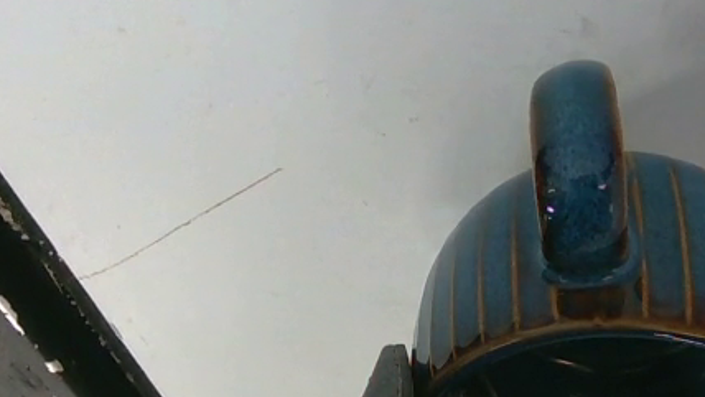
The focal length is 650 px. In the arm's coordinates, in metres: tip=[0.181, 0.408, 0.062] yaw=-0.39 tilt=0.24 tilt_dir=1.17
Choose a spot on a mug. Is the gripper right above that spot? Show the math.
Mug: pixel (634, 310)
Going straight down, the gripper lands at: (425, 240)
Error right in the image ~ 0.031 m
Error up in the image ~ 0.042 m, ignoring height (the point only appears below the landing spot because of the viewpoint)
Image right, in the arm's axes = (cos(yaw), sin(yaw)) = (cos(-0.39), sin(-0.39)) = (0.925, -0.380)
Image up, in the arm's axes = (-sin(yaw), cos(yaw)) = (0.380, 0.925)
Move = error right * image right + error up * image up = 0.031 * (0.925, -0.380) + 0.042 * (0.380, 0.925) = (0.045, 0.027) m
Target = tip + move = (0.181, 0.408) + (0.045, 0.027) = (0.226, 0.435) m
Distance to move = sqrt(0.045**2 + 0.027**2) = 0.052 m
Lined up (within 0.02 m)? 0.052 >= 0.02, so no
